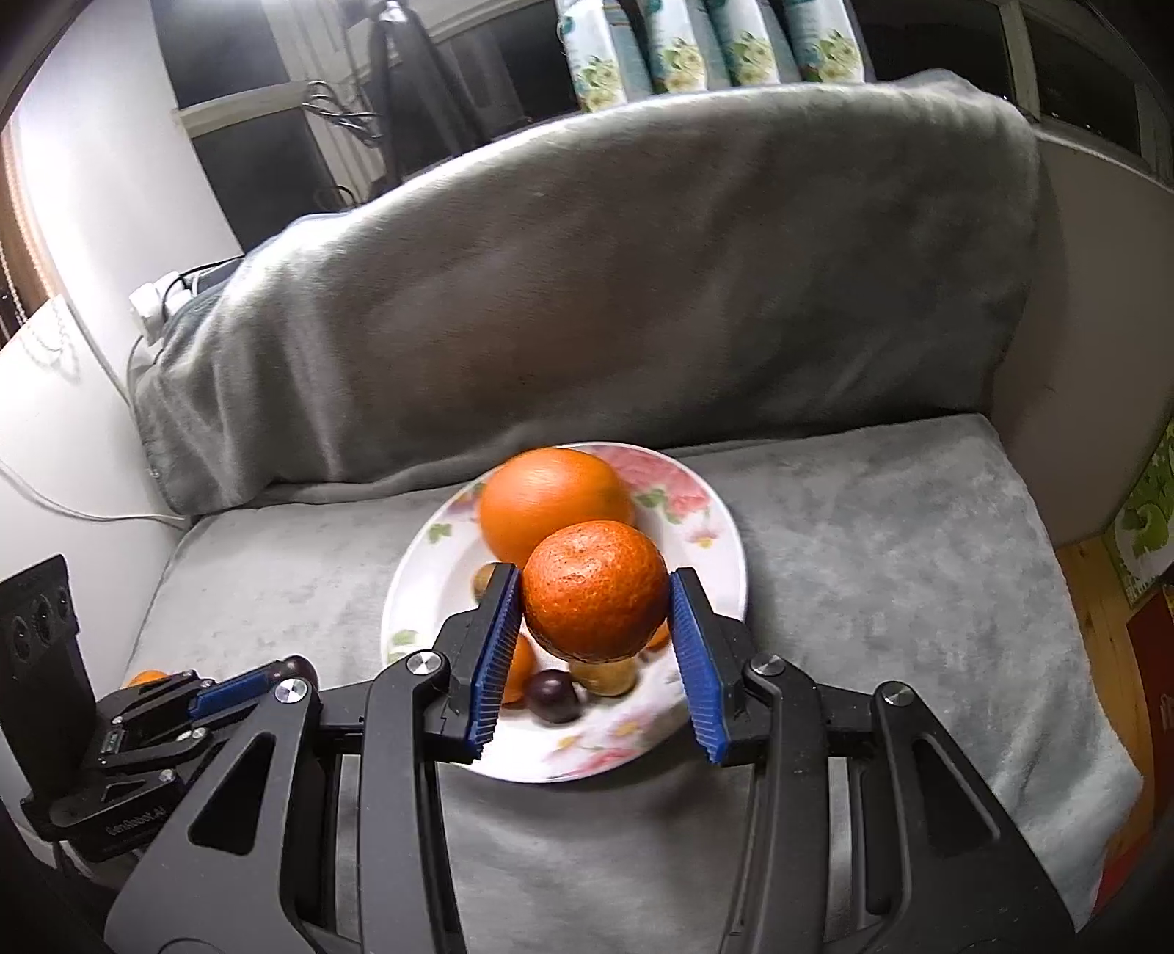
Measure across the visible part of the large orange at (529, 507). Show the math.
Real size ≈ 7.0 cm
Edges: (480, 527), (618, 474)
Apparent size = sqrt((618 - 480)^2 + (527 - 474)^2) = 148 px
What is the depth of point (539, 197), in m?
0.179
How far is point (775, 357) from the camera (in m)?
0.219
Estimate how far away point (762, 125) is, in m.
0.140
